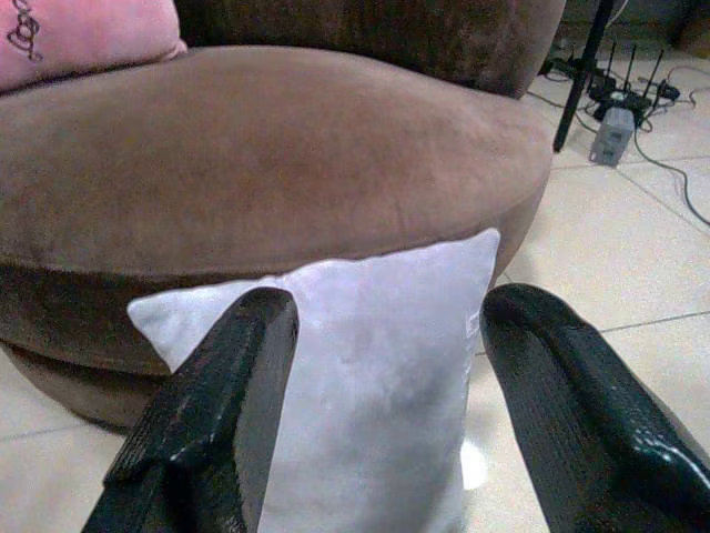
Between pixel (225, 400) and pixel (180, 18), which is further from where the shot was taken?
pixel (180, 18)
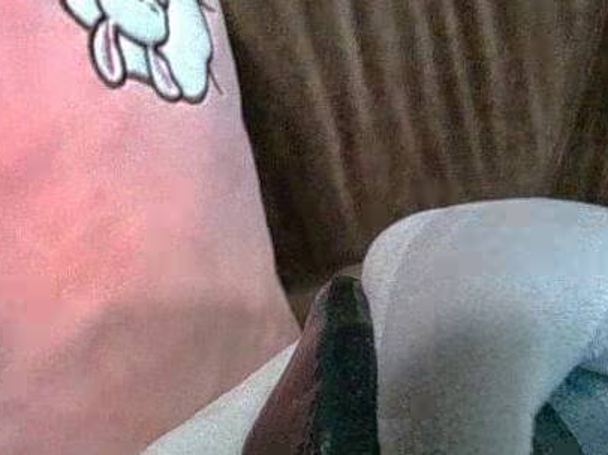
Between pixel (255, 54) and pixel (119, 252), which is further from where the shot was taken?
pixel (255, 54)
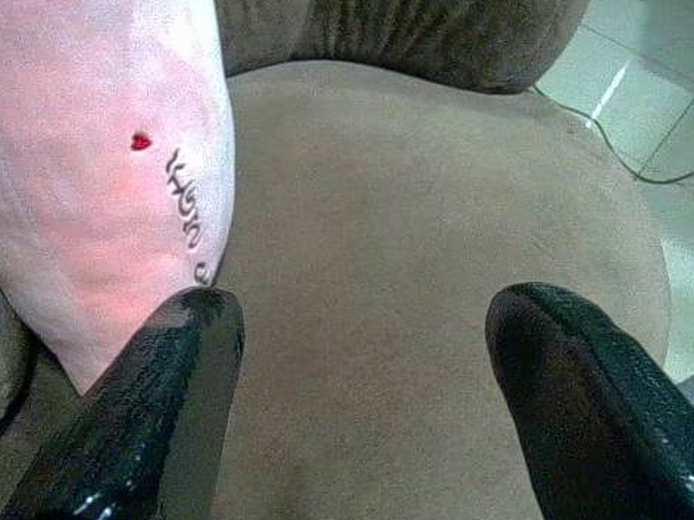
Between pixel (56, 122) and pixel (568, 131), which is further from where the shot was taken?
pixel (568, 131)
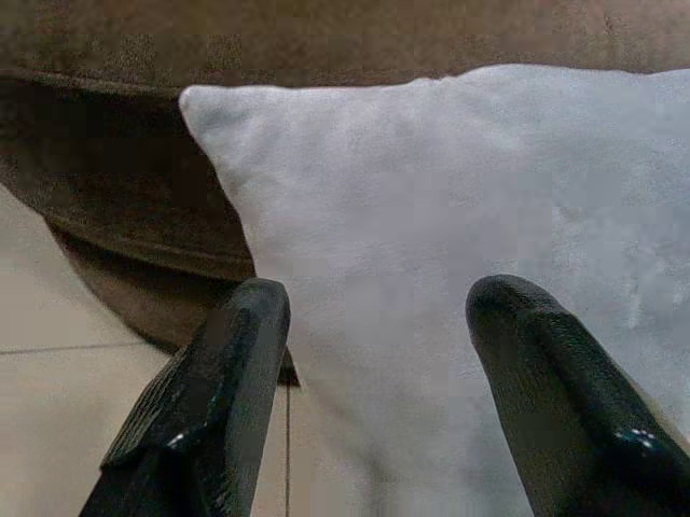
Between pixel (560, 251) and pixel (561, 499), which is further from where the shot was taken?
pixel (560, 251)
